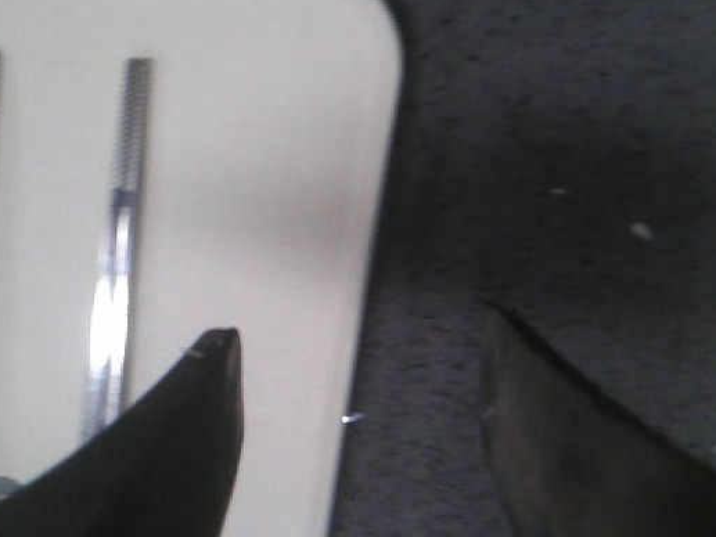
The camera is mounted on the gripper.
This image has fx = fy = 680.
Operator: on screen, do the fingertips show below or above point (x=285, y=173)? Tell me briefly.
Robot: The fingertips appear below point (x=285, y=173) in the photo.
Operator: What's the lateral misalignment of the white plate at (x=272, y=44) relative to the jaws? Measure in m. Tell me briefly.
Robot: Should be 0.029 metres to the left.
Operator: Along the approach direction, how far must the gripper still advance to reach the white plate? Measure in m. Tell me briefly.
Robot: Roughly 0.116 metres.
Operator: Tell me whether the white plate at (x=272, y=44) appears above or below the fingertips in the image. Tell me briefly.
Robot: The white plate at (x=272, y=44) appears above the fingertips in the image.
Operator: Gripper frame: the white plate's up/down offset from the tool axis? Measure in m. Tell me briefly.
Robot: Moving 0.038 metres up aligns it.
